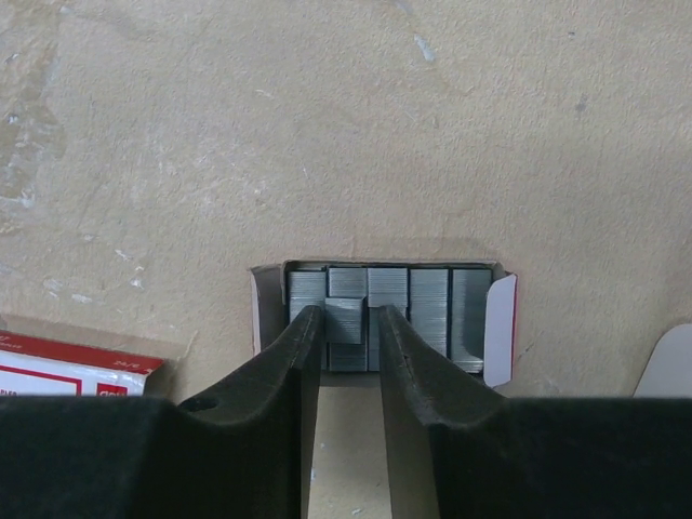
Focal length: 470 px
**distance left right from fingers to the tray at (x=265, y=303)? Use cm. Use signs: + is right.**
-2.6

